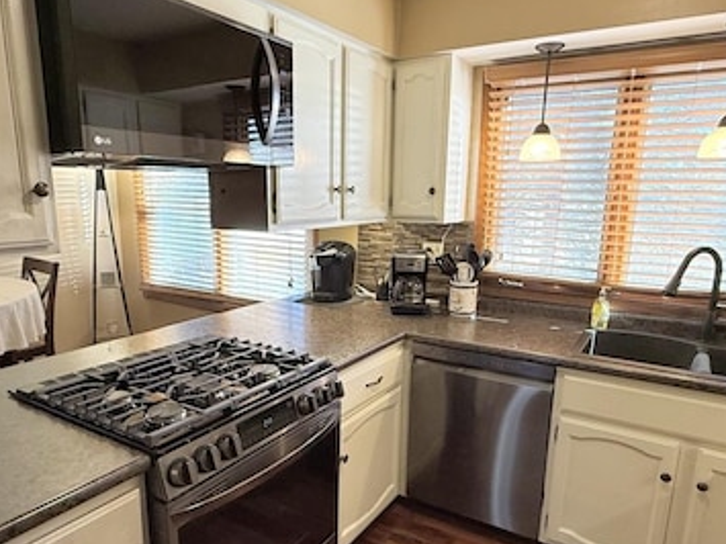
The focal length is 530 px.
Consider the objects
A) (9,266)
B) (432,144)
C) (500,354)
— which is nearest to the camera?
(500,354)

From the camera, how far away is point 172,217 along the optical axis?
3.67m

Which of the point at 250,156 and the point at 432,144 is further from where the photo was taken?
the point at 432,144

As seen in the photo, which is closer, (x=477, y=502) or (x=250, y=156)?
(x=250, y=156)

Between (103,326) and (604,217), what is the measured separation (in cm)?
347

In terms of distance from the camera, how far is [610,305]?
7.88 ft

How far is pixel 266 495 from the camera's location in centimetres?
145

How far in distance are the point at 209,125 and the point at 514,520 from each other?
1.87 metres

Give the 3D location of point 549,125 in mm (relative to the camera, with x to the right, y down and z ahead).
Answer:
(852, -661, 2512)

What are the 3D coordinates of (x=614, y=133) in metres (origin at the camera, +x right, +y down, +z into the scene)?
(1.09, -0.59, 2.37)

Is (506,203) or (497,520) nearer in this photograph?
(497,520)

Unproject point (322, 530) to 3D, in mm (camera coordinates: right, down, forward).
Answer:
(-139, 875, 1738)

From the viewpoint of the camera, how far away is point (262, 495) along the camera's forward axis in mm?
1432

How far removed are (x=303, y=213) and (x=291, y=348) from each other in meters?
0.58

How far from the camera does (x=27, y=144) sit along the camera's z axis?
1223 mm

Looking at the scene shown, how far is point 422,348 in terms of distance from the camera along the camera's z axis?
7.25ft

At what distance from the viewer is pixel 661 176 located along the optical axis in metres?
2.29

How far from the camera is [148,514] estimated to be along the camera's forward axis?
3.75ft

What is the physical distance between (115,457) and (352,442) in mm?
998

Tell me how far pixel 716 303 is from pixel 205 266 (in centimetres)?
286

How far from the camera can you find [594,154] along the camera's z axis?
95.6 inches

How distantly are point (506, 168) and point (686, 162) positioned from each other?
2.45 feet

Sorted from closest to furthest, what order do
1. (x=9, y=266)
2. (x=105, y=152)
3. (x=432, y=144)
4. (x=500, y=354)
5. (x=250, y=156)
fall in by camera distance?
(x=105, y=152)
(x=250, y=156)
(x=500, y=354)
(x=432, y=144)
(x=9, y=266)
